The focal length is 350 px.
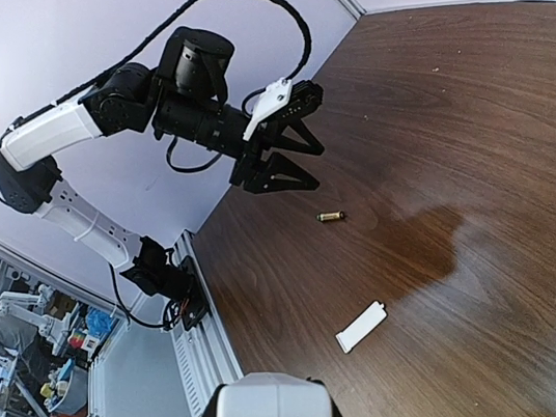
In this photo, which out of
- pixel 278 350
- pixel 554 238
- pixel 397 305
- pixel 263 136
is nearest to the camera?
pixel 554 238

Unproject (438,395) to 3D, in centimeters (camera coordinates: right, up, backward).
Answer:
(14.4, -16.5, -26.1)

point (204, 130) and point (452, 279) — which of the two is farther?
point (204, 130)

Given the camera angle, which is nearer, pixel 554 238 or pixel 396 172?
pixel 554 238

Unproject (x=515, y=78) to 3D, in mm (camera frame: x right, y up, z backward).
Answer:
(303, 165, -357)

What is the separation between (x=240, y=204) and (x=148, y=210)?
24.8cm

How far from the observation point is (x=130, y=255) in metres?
0.571

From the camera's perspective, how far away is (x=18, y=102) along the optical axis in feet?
1.958

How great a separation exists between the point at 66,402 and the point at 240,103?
178.5cm

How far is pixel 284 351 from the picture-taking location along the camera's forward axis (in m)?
0.424

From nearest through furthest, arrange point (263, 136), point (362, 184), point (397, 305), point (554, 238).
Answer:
point (554, 238) → point (397, 305) → point (263, 136) → point (362, 184)

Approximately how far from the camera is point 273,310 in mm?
484

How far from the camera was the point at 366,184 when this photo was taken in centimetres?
47.5

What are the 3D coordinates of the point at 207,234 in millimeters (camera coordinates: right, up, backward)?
(-154, -58, -763)

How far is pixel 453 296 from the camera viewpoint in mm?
303

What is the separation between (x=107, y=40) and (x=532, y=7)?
800 millimetres

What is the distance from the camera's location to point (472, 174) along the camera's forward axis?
35.2cm

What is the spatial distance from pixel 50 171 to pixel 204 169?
39.4 centimetres

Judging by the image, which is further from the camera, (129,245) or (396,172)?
(129,245)

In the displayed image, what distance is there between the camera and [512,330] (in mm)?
242

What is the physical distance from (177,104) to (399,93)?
0.348 metres

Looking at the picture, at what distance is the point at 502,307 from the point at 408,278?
0.112 metres

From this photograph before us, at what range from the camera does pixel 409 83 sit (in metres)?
0.513
